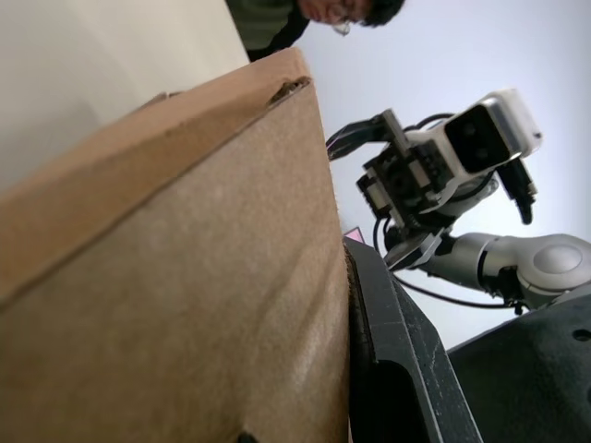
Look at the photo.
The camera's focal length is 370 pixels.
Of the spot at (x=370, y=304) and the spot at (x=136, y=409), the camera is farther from the spot at (x=370, y=304).
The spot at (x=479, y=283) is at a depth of 15 inches.
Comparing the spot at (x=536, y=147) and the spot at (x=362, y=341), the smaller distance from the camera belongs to the spot at (x=362, y=341).
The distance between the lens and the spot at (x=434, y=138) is 10 inches.
